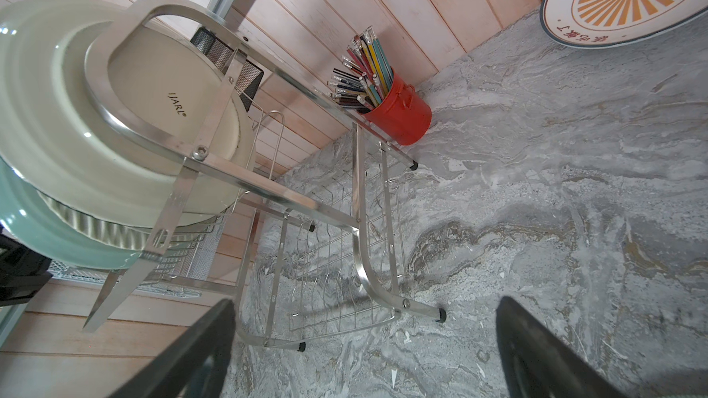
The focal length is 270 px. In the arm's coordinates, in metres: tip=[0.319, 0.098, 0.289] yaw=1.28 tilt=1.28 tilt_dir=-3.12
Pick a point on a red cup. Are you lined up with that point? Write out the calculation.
Red cup: at (402, 116)
Spot straight below the gripper: (575, 359)
Gap right in the picture ≈ -0.102 m
Gap up in the picture ≈ 0.334 m
Picture right, in the arm's axes = (cos(yaw), sin(yaw)) = (cos(1.28), sin(1.28)) = (0.287, 0.958)
Picture up, in the arm's axes = (-sin(yaw), cos(yaw)) = (-0.958, 0.287)
Move = gap right * picture right + gap up * picture up = -0.102 * (0.287, 0.958) + 0.334 * (-0.958, 0.287) = (-0.349, -0.002) m
Goal = tip + move = (0.319, 0.098) + (-0.349, -0.002) = (-0.030, 0.096) m
Distance to move = sqrt((-0.349)^2 + (-0.002)^2) = 0.349 m
Lined up (within 0.02 m)? 0.349 >= 0.02, so no
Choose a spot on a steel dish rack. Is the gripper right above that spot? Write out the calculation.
Steel dish rack: at (341, 295)
Spot straight below the gripper: (575, 359)
Gap right in the picture ≈ -0.332 m
Gap up in the picture ≈ 0.112 m
Picture right, in the arm's axes = (cos(yaw), sin(yaw)) = (cos(1.28), sin(1.28)) = (0.287, 0.958)
Picture up, in the arm's axes = (-sin(yaw), cos(yaw)) = (-0.958, 0.287)
Move = gap right * picture right + gap up * picture up = -0.332 * (0.287, 0.958) + 0.112 * (-0.958, 0.287) = (-0.203, -0.286) m
Goal = tip + move = (0.319, 0.098) + (-0.203, -0.286) = (0.116, -0.188) m
Distance to move = sqrt((-0.203)^2 + (-0.286)^2) = 0.351 m
Lined up (within 0.02 m)? 0.351 >= 0.02, so no
